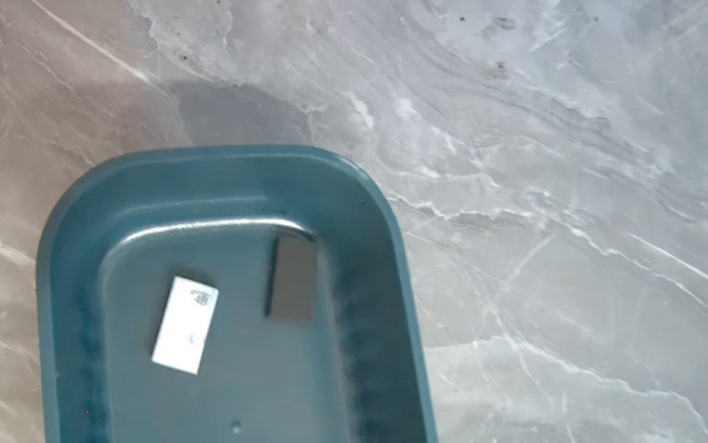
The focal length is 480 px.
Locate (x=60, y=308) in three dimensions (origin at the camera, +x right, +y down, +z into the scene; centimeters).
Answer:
(-12.5, 3.4, 18.6)

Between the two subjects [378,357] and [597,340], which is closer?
[378,357]

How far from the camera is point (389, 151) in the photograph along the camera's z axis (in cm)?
33.1

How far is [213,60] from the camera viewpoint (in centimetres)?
30.1

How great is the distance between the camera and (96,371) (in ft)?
0.730

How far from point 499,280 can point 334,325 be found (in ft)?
0.401

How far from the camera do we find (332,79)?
1.080 ft

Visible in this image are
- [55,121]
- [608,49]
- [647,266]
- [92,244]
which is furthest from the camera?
[608,49]

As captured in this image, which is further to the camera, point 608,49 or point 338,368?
point 608,49

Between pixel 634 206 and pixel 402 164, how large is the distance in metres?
0.184

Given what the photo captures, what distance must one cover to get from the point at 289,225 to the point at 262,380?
0.277ft

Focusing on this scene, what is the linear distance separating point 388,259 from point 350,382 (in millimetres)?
77

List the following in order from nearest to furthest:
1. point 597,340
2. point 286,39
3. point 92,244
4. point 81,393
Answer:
point 81,393, point 92,244, point 286,39, point 597,340

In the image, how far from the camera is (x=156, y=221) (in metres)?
0.250

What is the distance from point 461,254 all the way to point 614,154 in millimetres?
152

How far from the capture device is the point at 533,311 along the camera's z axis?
0.341 m

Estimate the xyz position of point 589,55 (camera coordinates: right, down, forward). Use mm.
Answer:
(170, -111, 418)

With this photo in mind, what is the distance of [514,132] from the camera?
37.3cm

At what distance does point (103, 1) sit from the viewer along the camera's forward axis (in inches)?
11.20

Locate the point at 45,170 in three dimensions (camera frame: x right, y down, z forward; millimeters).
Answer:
(-168, -26, 246)

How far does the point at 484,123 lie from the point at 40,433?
0.329 metres

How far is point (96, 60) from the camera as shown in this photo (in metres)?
0.273

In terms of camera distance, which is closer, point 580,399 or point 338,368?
point 338,368
